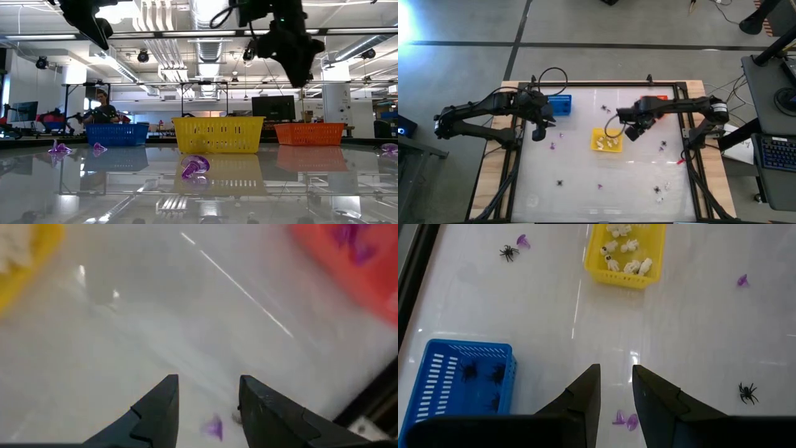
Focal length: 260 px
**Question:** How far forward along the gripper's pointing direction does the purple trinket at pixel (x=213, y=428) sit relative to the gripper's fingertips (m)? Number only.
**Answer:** 0.132

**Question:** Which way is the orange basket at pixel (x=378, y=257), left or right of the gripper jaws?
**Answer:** right

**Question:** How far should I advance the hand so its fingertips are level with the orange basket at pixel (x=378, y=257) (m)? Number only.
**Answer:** 0.156

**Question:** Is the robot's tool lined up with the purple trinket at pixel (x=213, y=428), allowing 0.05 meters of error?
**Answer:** Nope.

